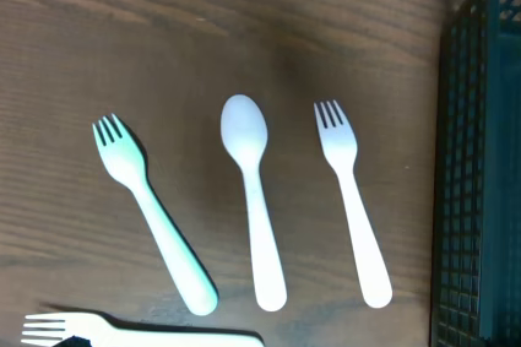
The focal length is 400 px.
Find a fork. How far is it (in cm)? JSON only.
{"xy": [336, 133], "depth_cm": 29.7}
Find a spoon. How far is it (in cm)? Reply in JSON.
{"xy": [243, 125], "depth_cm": 28.9}
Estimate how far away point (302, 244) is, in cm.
29.5
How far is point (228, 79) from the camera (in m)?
0.298
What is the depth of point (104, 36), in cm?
29.2
